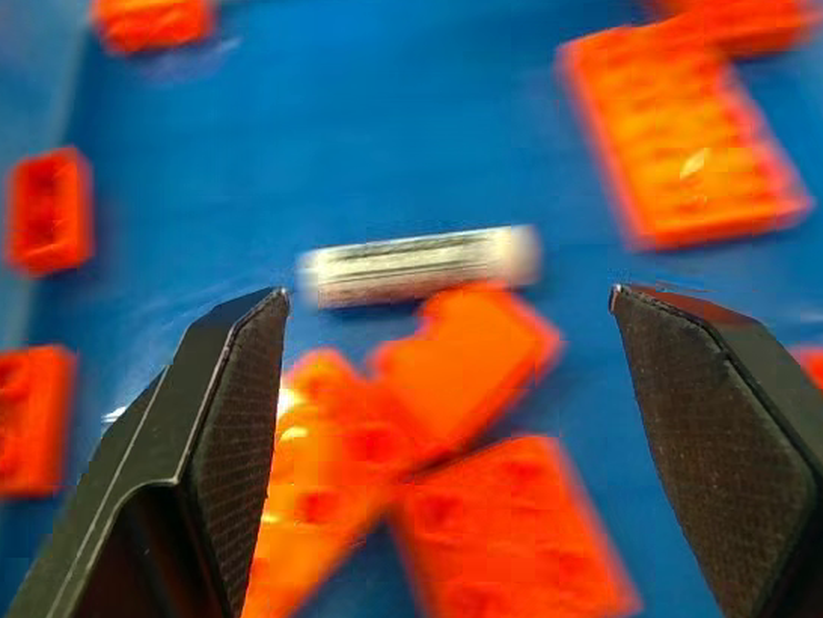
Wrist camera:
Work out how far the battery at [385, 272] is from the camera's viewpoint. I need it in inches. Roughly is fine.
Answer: around 6 inches
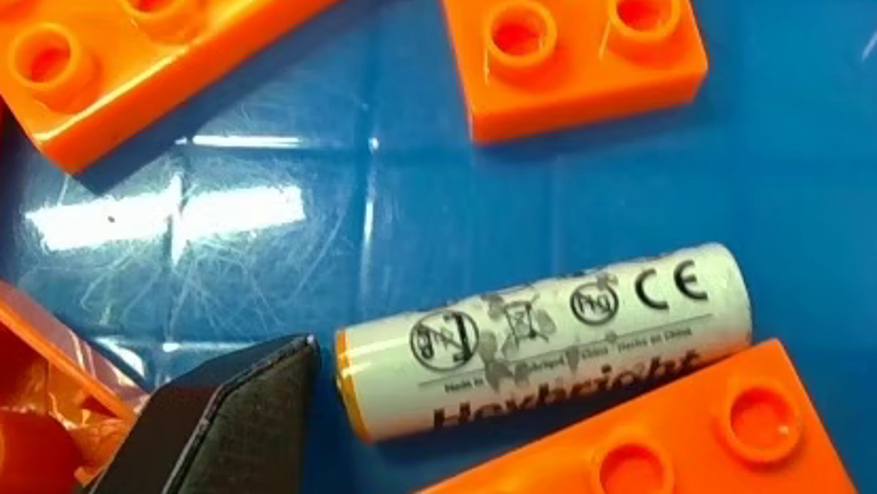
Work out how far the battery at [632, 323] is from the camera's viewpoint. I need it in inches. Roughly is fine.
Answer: around 4 inches
